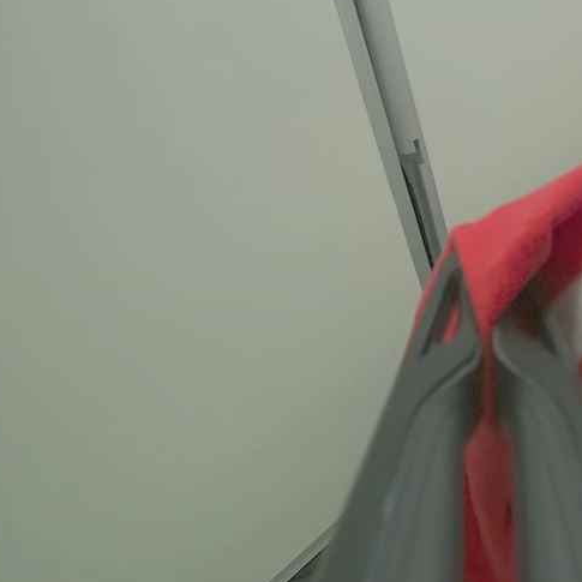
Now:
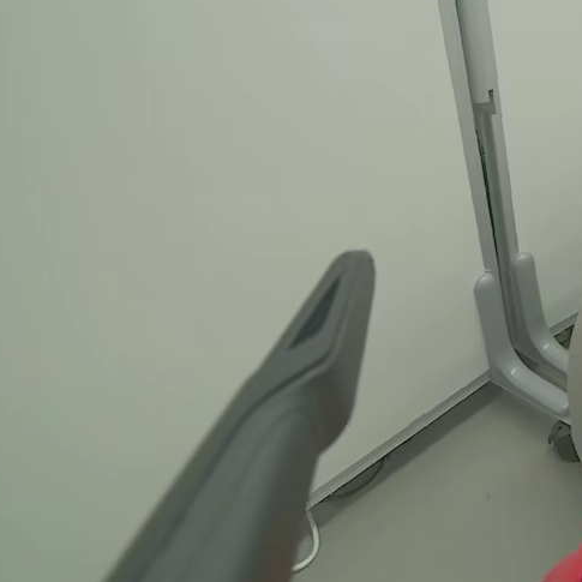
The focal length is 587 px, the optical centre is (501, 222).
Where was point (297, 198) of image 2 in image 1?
[224, 274]
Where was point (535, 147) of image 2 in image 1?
[468, 188]
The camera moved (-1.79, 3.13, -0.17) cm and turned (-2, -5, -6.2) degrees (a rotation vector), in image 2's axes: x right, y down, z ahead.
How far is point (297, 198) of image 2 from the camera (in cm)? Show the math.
Match in image 1: (224, 274)
Lens distortion: small
With the camera's turn undone = (224, 274) rotated by (2, 5, 6.2) degrees = (282, 226)
Parallax in y = 226 - 198 = 28 px
Pixels from centre = 226 - 222 = 4 px
Depth = (focal length * move down - pixels from centre * move ahead) / parallax = (587 * 3.13 - 4 * (-0.17)) / 28 = (1837.31 - (-0.68)) / 28 = 1837.99 / 28 = 65.6 cm
